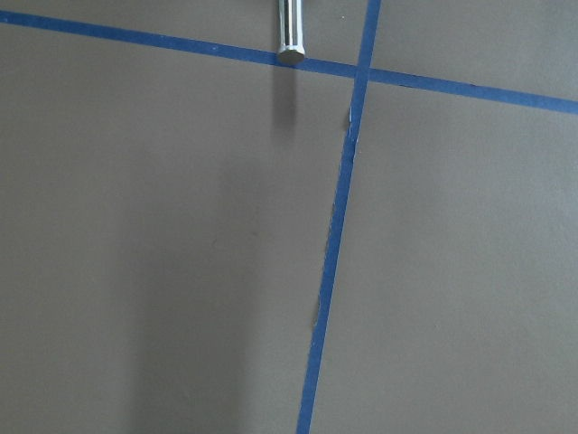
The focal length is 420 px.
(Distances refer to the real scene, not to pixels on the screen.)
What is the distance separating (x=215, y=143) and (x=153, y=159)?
51mm

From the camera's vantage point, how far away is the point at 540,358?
0.32m

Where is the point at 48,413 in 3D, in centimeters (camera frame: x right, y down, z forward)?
(-18.9, 15.5, 32.5)

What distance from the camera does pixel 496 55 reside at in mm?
326

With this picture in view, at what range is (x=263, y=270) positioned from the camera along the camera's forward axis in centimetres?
32.5

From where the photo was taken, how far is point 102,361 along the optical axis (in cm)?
32.5

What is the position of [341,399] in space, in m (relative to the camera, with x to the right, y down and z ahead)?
(0.040, 0.142, 0.323)

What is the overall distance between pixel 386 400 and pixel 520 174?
0.670 ft

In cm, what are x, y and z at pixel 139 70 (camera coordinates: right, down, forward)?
(-11.9, -11.4, 32.9)

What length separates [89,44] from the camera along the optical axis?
0.33 meters

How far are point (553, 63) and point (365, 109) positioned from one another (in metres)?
0.15

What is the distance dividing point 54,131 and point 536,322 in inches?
15.94

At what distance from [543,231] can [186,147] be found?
0.28 metres

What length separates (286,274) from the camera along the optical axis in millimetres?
325

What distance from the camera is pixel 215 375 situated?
0.32 meters

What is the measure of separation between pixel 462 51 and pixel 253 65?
6.48 inches

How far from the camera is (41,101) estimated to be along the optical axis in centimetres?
32.9

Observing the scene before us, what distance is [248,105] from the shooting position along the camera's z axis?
32.8 centimetres
